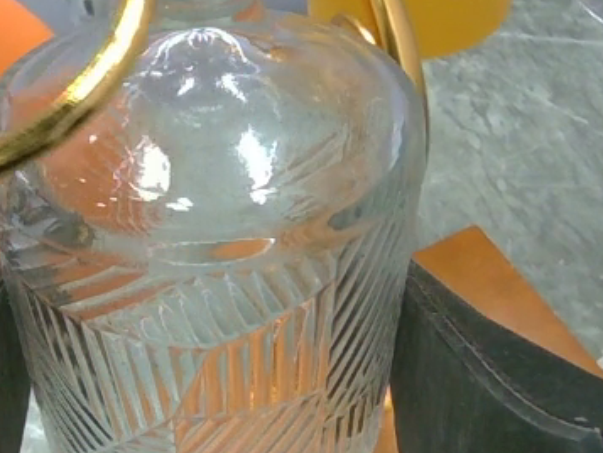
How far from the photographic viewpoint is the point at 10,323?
0.122m

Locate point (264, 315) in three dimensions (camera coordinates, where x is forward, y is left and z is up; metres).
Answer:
(0.099, 0.005, -0.012)

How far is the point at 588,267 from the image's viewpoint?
1.426 feet

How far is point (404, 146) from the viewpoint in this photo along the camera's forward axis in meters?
0.102

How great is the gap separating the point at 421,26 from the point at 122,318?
0.204 m

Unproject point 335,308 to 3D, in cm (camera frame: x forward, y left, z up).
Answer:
(10.5, -0.4, -1.1)

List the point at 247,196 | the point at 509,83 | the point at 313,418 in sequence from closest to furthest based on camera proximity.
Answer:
the point at 247,196 → the point at 313,418 → the point at 509,83

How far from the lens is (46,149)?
75mm

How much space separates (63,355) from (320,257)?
41mm

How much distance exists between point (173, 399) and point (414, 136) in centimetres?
5.1

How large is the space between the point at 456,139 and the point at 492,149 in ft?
0.078

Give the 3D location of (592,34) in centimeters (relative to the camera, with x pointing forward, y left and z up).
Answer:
(55.3, -21.4, 14.3)

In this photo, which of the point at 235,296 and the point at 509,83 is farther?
the point at 509,83

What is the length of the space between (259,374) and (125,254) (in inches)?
1.07

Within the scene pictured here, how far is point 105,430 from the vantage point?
0.111 meters

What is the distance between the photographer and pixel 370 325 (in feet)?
0.374

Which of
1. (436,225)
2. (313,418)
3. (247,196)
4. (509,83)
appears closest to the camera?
(247,196)

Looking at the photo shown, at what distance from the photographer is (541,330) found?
1.280 feet

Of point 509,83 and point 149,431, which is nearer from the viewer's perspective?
point 149,431

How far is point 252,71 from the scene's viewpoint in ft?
0.303

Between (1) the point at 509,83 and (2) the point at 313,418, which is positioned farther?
(1) the point at 509,83

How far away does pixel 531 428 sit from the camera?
0.075m

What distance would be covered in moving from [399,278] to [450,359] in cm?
1.9
